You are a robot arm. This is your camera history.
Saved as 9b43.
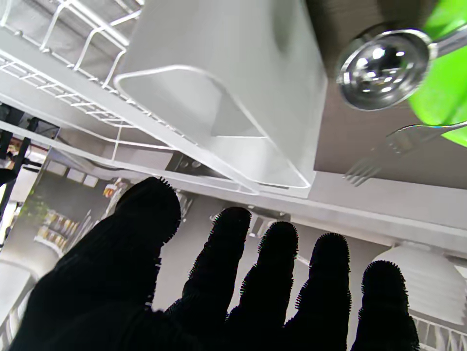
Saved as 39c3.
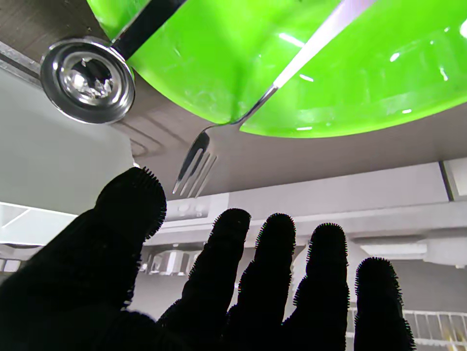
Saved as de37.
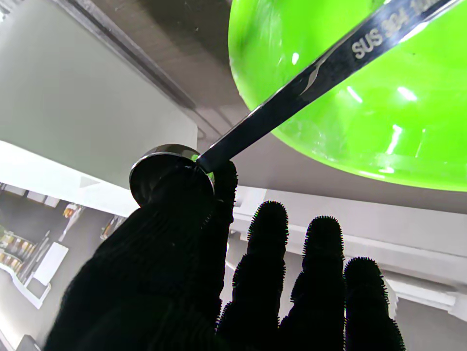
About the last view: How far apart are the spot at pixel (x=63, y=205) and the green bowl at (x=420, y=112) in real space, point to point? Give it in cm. About 94.4 centimetres.
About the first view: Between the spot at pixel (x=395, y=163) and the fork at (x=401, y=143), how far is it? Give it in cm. About 6.5 centimetres.
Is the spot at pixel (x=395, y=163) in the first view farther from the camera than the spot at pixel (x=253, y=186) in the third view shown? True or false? False.
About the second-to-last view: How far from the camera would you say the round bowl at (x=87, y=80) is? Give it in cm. About 10.5 centimetres.
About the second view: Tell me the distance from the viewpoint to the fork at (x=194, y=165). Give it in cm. About 16.9 centimetres.
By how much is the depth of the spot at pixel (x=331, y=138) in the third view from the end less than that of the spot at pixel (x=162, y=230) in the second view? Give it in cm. 19.2 centimetres.
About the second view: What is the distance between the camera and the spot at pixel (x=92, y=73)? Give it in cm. About 10.4 centimetres.
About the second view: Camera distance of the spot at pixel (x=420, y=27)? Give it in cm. About 13.1 centimetres.
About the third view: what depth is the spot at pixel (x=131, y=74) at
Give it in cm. About 19.2 centimetres.
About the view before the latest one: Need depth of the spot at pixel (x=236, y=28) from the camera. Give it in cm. About 14.1 centimetres.
